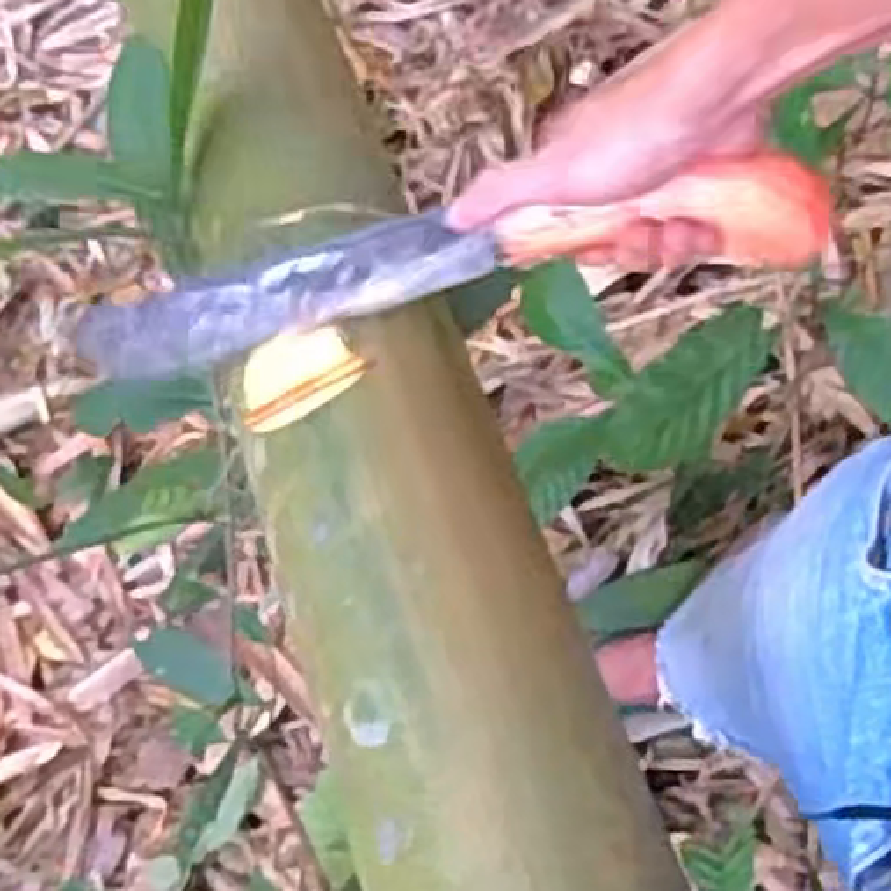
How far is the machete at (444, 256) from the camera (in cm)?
68.2
